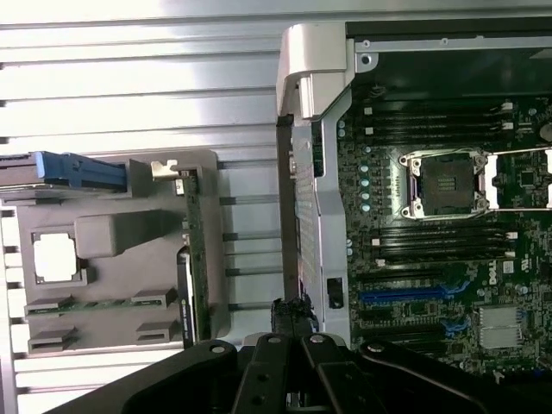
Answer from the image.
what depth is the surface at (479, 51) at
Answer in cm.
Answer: 21.8 cm
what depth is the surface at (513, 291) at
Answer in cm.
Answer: 37.0 cm
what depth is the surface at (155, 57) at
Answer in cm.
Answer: 36.9 cm
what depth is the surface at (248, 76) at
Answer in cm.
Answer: 37.2 cm
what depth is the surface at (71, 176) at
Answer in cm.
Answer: 23.6 cm
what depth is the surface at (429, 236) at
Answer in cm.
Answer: 36.3 cm
